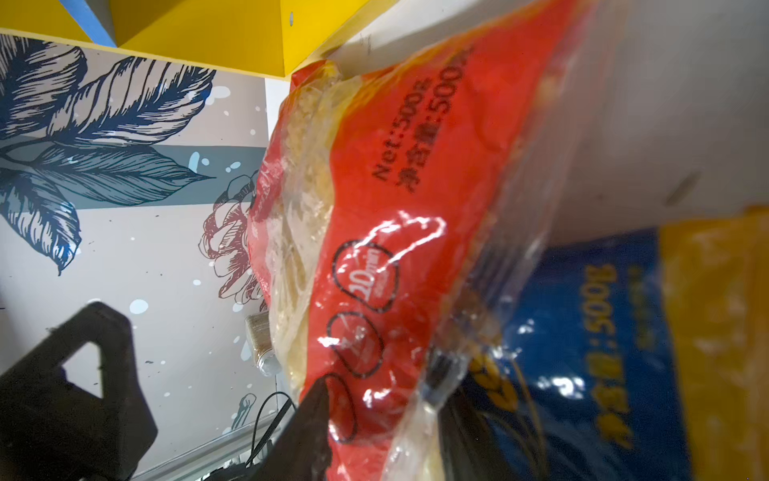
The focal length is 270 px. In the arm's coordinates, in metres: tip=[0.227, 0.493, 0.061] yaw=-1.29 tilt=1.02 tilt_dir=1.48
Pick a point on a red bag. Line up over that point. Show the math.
Red bag: pixel (395, 187)
Where the gripper would land: (384, 391)
Error right in the picture ≈ 0.018 m
Error up in the picture ≈ 0.066 m
Picture right, in the arm's axes = (cos(yaw), sin(yaw)) = (cos(-1.29), sin(-1.29)) = (0.277, -0.961)
Picture up, in the arm's axes = (-sin(yaw), cos(yaw)) = (0.961, 0.277)
Move = error right · picture right + error up · picture up = 0.018 · (0.277, -0.961) + 0.066 · (0.961, 0.277) = (0.068, 0.001) m
Target = tip + move = (0.227, 0.493) + (0.068, 0.001) = (0.295, 0.494) m
Length of the move = √(0.068² + 0.001²) = 0.068 m
Lined up already (within 0.02 m)? 0.068 ≥ 0.02, so no
